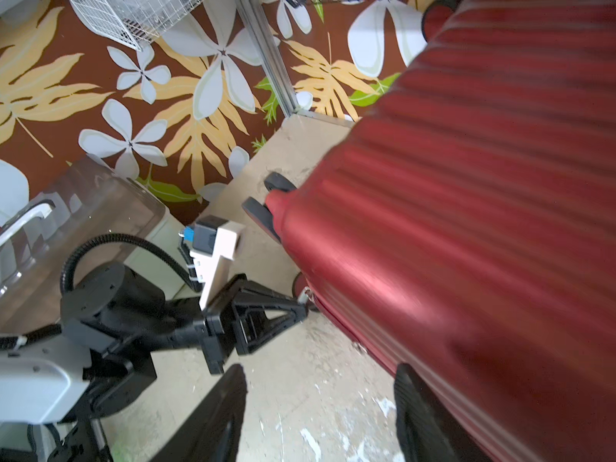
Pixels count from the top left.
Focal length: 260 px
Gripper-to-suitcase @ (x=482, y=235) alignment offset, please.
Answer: Right 0.088 metres / up 0.023 metres.
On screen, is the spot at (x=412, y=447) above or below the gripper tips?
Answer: Below.
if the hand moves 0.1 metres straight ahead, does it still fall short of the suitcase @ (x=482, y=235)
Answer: No.
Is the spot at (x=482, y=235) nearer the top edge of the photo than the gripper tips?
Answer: Yes.
